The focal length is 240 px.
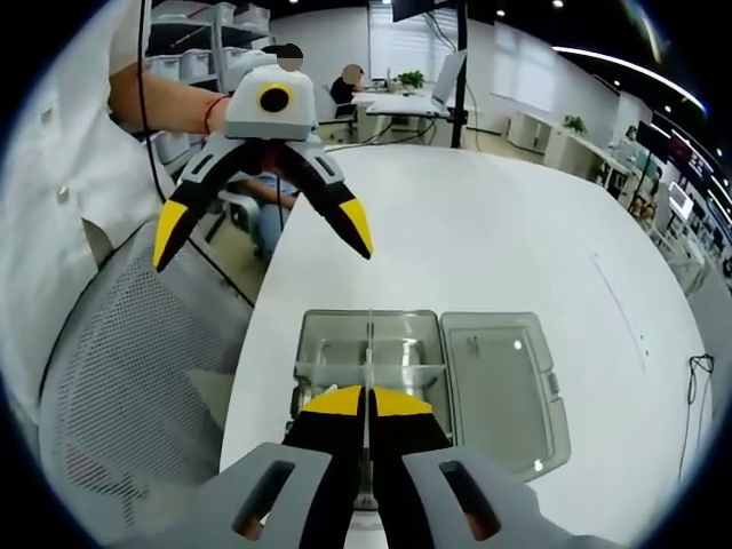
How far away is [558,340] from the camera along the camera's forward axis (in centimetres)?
21.9

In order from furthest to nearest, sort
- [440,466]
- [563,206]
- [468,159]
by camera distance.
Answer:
1. [468,159]
2. [563,206]
3. [440,466]

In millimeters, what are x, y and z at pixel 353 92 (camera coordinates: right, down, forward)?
(-165, -2435, 2443)

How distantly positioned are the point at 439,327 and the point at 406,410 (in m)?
0.122

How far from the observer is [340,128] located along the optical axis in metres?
3.374

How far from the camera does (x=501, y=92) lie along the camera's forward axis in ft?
9.979

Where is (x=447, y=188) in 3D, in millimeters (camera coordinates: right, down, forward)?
(166, -189, 454)

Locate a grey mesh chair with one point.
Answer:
[149, 376]

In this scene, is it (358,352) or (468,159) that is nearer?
(358,352)

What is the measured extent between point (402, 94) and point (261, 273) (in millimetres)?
2424

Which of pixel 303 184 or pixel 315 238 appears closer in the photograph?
pixel 303 184

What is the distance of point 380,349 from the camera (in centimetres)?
22.7

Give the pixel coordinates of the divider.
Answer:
[368,342]

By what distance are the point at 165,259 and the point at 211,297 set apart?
11.6 cm

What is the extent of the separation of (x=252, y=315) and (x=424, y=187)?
0.391 m

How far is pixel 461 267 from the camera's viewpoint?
0.302m

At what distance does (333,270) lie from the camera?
11.90 inches

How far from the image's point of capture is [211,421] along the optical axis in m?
0.177

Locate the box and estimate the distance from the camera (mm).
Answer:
(331, 342), 233 mm

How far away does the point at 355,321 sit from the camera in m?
0.212
